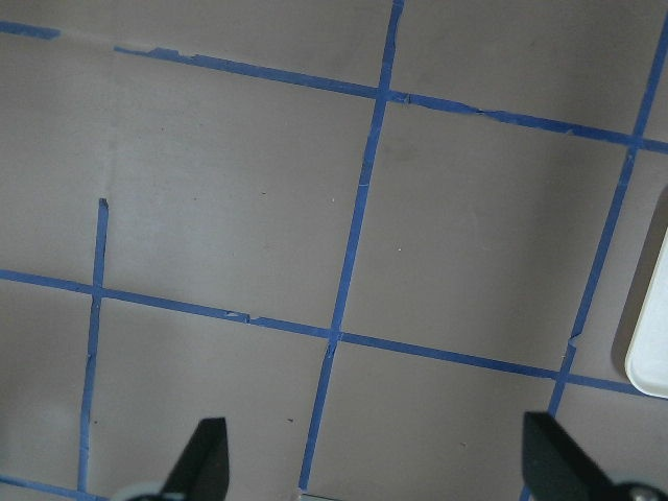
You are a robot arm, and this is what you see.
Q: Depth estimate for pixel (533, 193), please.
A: 46.0 centimeters
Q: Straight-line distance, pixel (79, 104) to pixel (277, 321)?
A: 28.0 centimeters
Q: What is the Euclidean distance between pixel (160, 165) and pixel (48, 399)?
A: 29.0 centimeters
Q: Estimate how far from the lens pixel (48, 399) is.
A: 52.7 centimeters
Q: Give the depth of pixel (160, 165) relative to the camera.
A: 46.7 centimeters
